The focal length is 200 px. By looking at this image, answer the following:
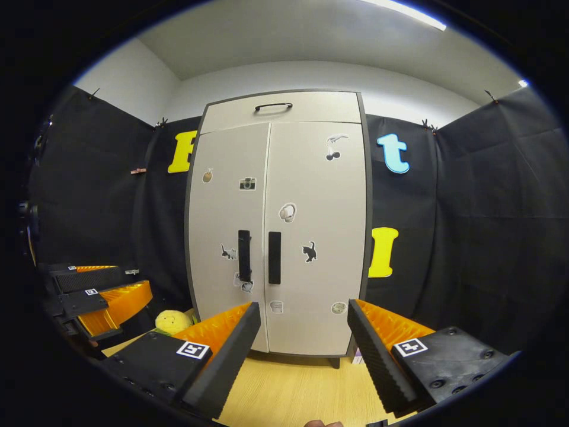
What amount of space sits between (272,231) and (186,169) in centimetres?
90.8

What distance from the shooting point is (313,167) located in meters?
0.470

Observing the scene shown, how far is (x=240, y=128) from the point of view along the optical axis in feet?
1.697

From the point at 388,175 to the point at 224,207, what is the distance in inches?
35.83

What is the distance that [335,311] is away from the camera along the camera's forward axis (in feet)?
1.430

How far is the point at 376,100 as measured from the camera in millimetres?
1051

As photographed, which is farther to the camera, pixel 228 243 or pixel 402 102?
pixel 402 102

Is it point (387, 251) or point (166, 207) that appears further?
point (166, 207)

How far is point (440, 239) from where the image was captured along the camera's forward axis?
0.819 meters

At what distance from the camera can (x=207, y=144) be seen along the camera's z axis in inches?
20.99

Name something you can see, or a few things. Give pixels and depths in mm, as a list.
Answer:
- top panel (282, 110): 513 mm

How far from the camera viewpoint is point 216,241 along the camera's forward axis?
0.500 meters

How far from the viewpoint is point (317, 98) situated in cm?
50.0

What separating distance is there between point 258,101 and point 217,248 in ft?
1.786

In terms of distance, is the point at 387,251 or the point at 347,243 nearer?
the point at 347,243

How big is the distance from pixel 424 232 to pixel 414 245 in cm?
11.2

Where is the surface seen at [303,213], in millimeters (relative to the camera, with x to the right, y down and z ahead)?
(47, 1, 463)

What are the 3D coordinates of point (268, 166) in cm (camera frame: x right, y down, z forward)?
(-4.3, -13.8, 48.5)
